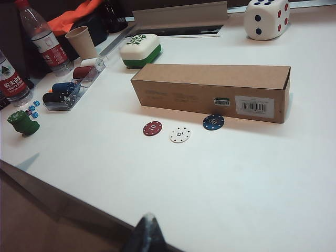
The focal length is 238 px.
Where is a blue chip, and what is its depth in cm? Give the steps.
Pixel: (213, 122)
Opposite edges: (202, 123), (224, 121)
Span in pixels = √((224 − 202)² + (123 − 121)²) = 22 px
Actual span ≈ 3.9 cm
Depth = focal length × actual span ÷ span in pixels = 238 × 3.9 ÷ 22 = 42.2 cm
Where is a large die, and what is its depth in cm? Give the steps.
Pixel: (266, 18)
Opposite edges: (243, 20), (288, 20)
Span in pixels = 288 − 243 = 45 px
Actual span ≈ 10.7 cm
Depth = focal length × actual span ÷ span in pixels = 238 × 10.7 ÷ 45 = 56.6 cm
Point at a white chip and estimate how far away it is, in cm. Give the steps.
Pixel: (179, 135)
Opposite edges: (172, 141), (188, 128)
Span in pixels = √((188 − 172)² + (141 − 128)²) = 21 px
Actual span ≈ 3.8 cm
Depth = focal length × actual span ÷ span in pixels = 238 × 3.8 ÷ 21 = 43.1 cm
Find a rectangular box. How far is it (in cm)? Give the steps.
Pixel: (209, 91)
Opposite edges: (210, 113), (211, 64)
Span in pixels = √((211 − 210)² + (113 − 64)²) = 49 px
Actual span ≈ 9.0 cm
Depth = focal length × actual span ÷ span in pixels = 238 × 9.0 ÷ 49 = 43.7 cm
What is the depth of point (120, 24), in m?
0.933
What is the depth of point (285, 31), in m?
0.590
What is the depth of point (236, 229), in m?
0.289
